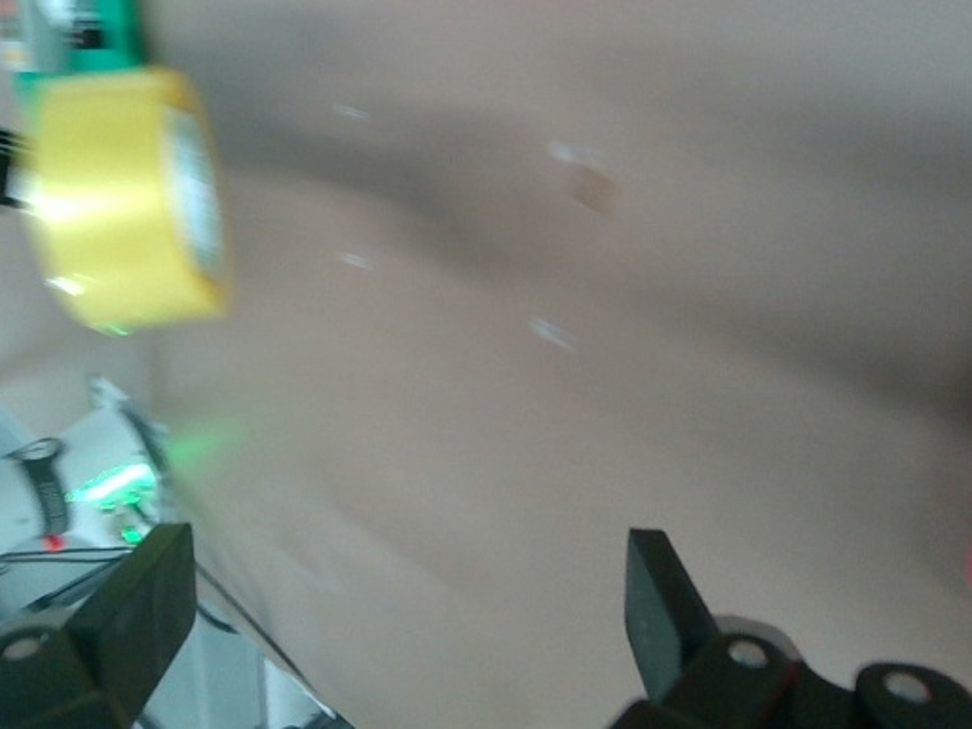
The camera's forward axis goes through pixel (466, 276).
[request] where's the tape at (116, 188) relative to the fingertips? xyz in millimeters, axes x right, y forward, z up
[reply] (-151, 174, 100)
